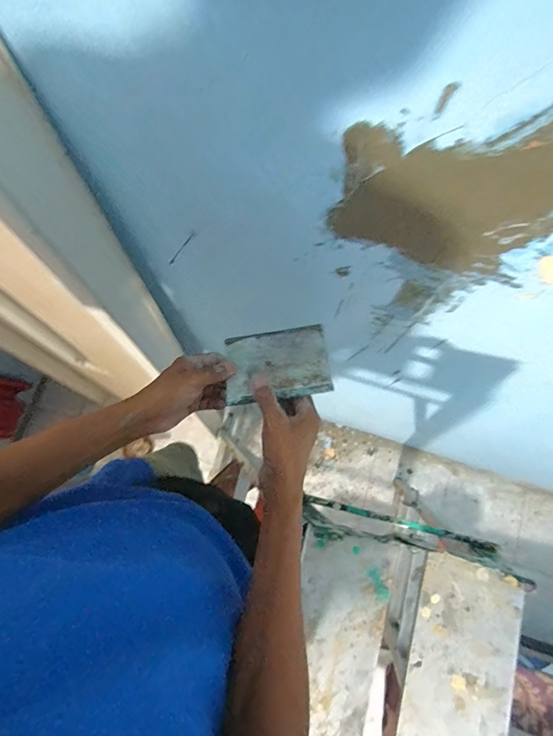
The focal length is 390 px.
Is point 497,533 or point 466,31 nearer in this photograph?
point 466,31

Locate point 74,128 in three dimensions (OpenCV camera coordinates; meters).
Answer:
(-0.222, -0.264, 0.431)

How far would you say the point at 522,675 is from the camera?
54.30 inches

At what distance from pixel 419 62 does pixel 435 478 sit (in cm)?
214.7

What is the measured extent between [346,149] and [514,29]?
0.141 metres

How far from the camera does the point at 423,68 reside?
270 mm

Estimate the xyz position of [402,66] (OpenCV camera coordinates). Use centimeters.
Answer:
(8.9, -21.4, 27.8)

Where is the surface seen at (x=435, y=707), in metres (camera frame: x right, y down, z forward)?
(0.164, 0.351, 0.406)

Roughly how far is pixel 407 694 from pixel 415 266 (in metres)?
0.477

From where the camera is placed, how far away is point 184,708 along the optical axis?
33.3 cm

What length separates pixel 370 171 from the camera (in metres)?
0.363

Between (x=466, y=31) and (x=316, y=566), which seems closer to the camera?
(x=466, y=31)

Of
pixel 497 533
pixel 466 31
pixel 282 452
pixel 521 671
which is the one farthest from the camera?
pixel 497 533

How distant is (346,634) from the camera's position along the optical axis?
41.7 centimetres

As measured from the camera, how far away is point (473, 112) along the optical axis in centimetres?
28.4

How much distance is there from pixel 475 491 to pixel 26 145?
234.4cm

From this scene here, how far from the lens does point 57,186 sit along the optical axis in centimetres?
50.0

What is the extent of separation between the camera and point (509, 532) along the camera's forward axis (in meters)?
2.113

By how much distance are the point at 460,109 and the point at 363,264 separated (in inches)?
9.54

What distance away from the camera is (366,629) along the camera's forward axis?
41.9 centimetres

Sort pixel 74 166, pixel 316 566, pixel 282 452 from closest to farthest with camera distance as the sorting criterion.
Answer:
pixel 282 452, pixel 316 566, pixel 74 166

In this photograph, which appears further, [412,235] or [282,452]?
[412,235]

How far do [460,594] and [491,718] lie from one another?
114mm
